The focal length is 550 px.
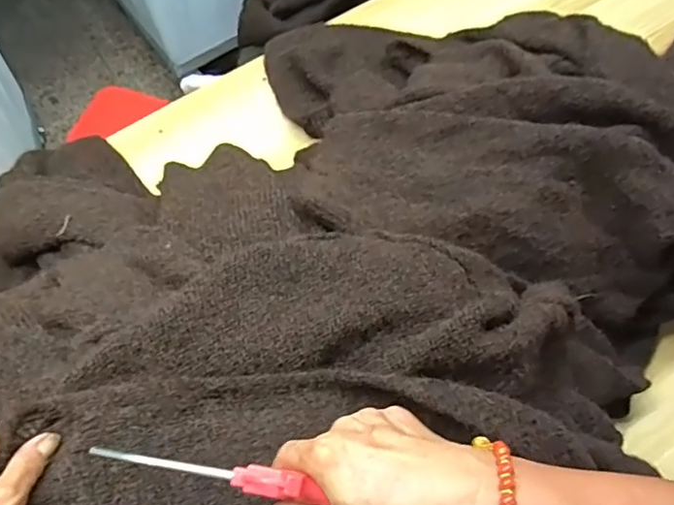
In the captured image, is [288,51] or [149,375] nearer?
[149,375]

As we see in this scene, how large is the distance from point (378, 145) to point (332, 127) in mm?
71

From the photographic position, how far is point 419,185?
0.63 m

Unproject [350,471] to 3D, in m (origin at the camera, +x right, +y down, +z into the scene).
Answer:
(0.007, 0.118, 0.286)

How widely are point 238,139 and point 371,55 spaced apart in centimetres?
24.6

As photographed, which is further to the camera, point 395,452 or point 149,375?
point 149,375

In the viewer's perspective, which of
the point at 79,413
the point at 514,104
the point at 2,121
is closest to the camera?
the point at 79,413

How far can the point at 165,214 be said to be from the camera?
1.944 feet

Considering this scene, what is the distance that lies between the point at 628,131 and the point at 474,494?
1.566 feet

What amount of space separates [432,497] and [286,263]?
0.762ft

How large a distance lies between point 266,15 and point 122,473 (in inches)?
40.12

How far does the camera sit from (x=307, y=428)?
0.40 m

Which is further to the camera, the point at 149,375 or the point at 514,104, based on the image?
the point at 514,104

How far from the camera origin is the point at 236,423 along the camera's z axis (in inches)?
15.70

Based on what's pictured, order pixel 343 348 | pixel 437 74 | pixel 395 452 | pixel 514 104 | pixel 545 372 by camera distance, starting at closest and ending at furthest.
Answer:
pixel 395 452 → pixel 343 348 → pixel 545 372 → pixel 514 104 → pixel 437 74

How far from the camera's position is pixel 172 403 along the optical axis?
39.8cm

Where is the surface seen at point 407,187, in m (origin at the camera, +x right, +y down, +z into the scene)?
(0.078, -0.069, 0.632)

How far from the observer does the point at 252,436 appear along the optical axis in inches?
15.40

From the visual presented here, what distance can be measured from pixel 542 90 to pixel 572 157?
86 mm

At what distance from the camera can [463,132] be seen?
2.092 ft

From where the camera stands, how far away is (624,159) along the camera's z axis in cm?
58.3

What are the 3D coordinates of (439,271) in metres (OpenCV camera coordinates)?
(0.084, 0.018, 0.463)

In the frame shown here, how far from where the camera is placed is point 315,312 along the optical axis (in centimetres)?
43.7
